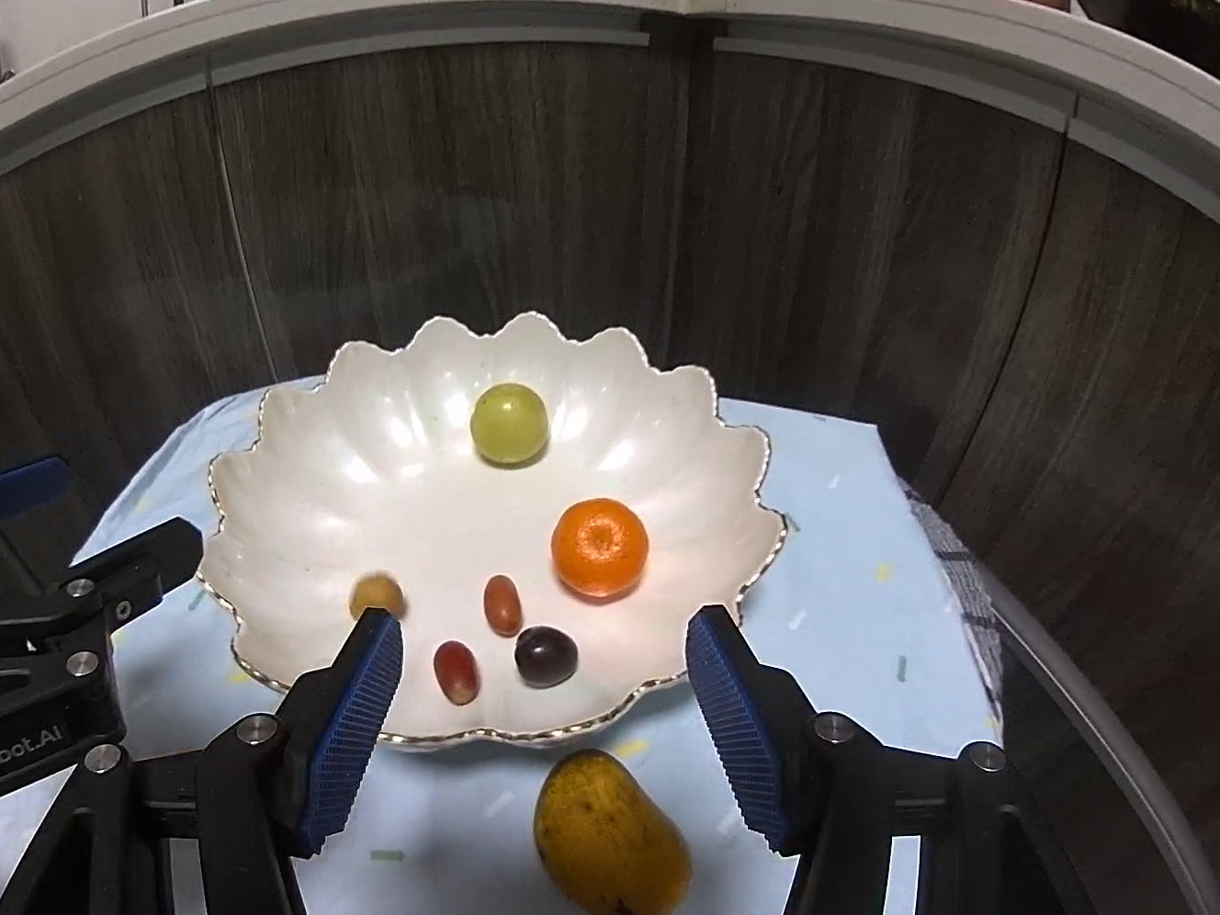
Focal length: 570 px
To push the white scalloped bowl at [363, 470] out of the shot without it ever being centred, should the camera turn left or right?
A: right
B: left
A
If something struck the white scalloped bowl at [363, 470] on its right as seen in the photo, would the white scalloped bowl at [363, 470] move toward the edge or the middle of the frame?
A: the edge
B: the middle
A
